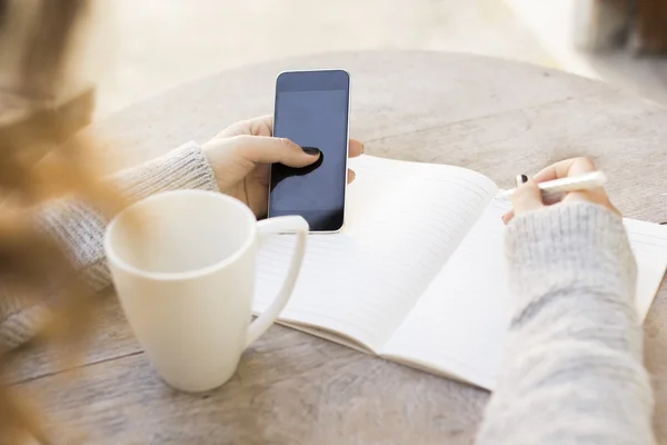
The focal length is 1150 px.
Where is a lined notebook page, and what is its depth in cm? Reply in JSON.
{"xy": [378, 249], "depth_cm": 84.3}
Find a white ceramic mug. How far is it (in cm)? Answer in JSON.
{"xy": [193, 282], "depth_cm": 67.4}
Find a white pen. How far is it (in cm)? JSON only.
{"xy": [565, 185], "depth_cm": 80.9}
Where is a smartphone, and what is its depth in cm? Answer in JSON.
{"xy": [312, 129], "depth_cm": 91.9}
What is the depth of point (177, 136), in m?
0.996
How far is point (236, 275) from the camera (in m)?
0.689
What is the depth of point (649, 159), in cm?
94.7
